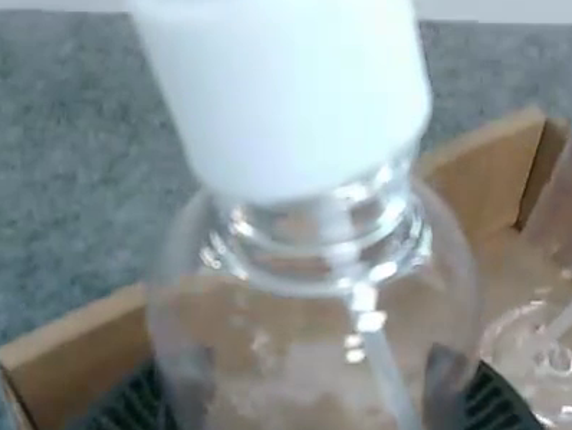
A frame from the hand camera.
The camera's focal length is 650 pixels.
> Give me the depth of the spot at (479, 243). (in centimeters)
19.4 cm
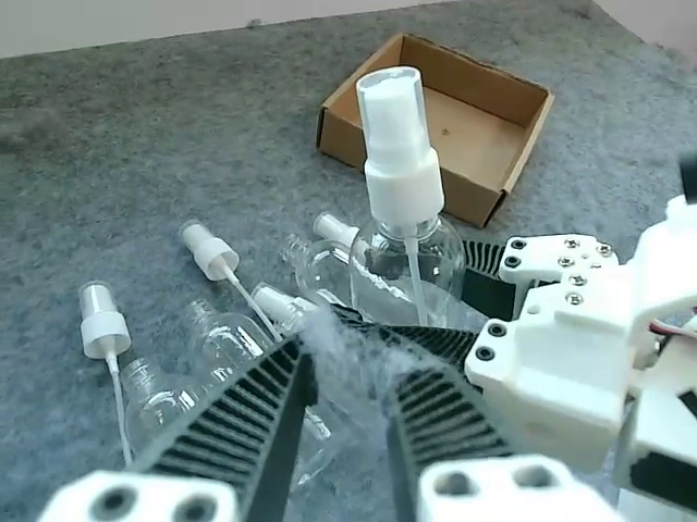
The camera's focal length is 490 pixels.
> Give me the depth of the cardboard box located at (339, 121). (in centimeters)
36.3 cm
